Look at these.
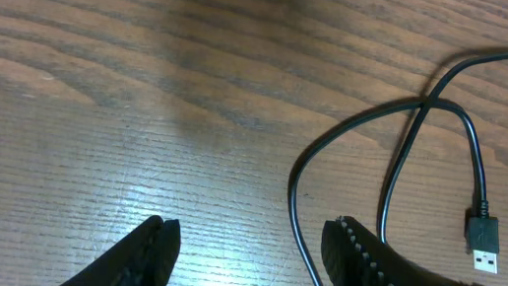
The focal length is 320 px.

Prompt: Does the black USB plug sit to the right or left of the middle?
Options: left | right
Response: right

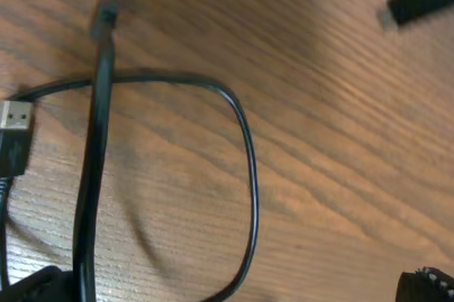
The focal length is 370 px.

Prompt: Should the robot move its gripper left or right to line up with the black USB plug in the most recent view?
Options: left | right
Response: left

